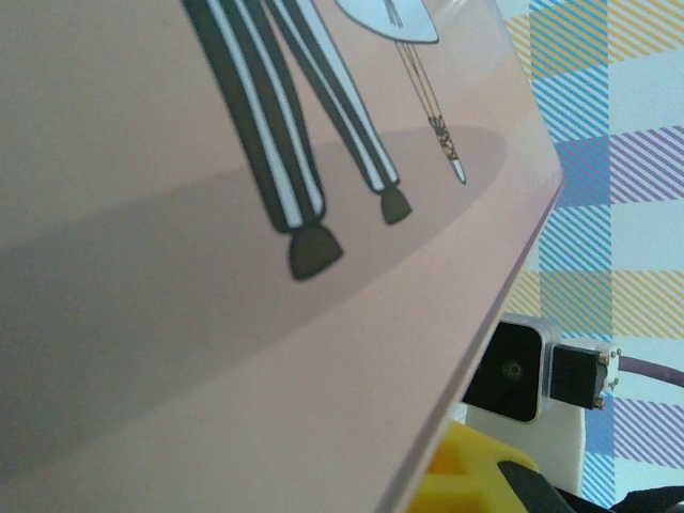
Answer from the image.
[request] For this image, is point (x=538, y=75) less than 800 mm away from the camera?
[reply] Yes.
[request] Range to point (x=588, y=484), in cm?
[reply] 60.0 cm.
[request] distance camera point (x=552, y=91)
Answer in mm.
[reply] 559 mm.
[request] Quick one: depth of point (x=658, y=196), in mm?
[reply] 514 mm.
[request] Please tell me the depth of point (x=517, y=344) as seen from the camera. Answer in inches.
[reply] 7.0 in.
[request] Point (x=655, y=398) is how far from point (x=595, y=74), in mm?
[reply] 428 mm.
